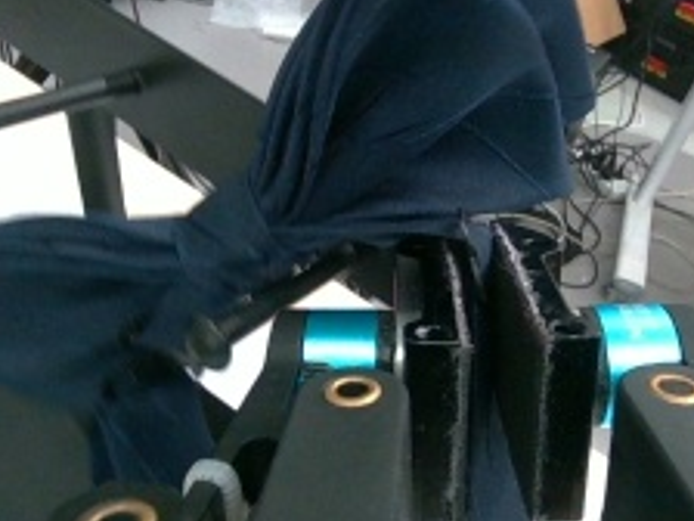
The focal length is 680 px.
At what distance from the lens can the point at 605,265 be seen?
163.2 centimetres

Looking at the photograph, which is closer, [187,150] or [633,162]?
[187,150]

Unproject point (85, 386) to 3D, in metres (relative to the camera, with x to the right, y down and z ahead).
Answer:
(-0.039, 0.019, 0.104)

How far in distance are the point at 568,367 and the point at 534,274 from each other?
1.8cm

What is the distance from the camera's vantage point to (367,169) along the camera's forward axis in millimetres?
99

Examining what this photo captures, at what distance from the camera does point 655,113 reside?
2.34 m

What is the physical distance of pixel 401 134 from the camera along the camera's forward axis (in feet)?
0.32

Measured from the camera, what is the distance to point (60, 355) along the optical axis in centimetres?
10.3

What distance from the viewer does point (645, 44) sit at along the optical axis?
244.0 cm

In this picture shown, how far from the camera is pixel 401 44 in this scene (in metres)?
0.10

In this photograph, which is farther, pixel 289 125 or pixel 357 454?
pixel 289 125

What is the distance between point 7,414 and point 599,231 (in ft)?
5.49

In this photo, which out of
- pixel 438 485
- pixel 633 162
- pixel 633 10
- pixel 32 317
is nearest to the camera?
pixel 438 485

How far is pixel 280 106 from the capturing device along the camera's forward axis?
0.10 m

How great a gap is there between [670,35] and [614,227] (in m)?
1.09

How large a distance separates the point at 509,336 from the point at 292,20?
2.48 meters

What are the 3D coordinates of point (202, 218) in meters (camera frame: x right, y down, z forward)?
(-0.021, -0.006, 0.102)

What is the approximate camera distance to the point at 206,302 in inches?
3.94

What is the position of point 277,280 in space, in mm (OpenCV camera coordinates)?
(-10, 3, 103)

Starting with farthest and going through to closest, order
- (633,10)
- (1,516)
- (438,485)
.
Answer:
(633,10) → (1,516) → (438,485)

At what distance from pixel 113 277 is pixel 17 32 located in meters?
0.09

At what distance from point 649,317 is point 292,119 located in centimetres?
5.5

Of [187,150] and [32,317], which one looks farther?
[187,150]
